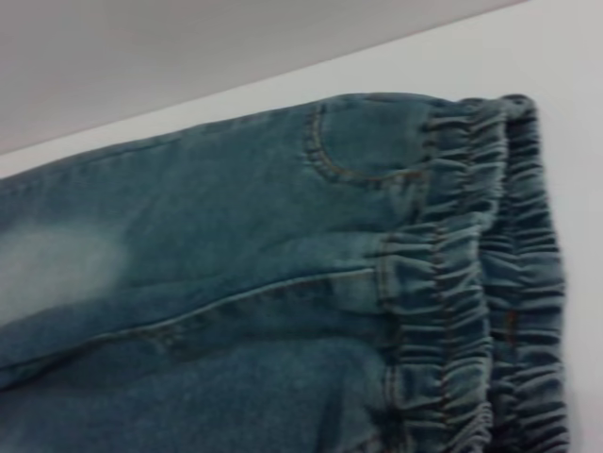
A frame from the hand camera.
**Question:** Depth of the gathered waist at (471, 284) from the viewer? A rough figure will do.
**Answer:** Its depth is about 0.24 meters.

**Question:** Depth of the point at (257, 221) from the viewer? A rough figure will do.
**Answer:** Its depth is about 0.33 meters.

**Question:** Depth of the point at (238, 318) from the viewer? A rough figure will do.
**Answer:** Its depth is about 0.28 meters.

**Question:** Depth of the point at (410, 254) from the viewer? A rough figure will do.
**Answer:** Its depth is about 0.25 meters.

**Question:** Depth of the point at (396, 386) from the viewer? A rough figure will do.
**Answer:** Its depth is about 0.23 meters.

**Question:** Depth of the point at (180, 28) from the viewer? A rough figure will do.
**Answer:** Its depth is about 0.39 meters.

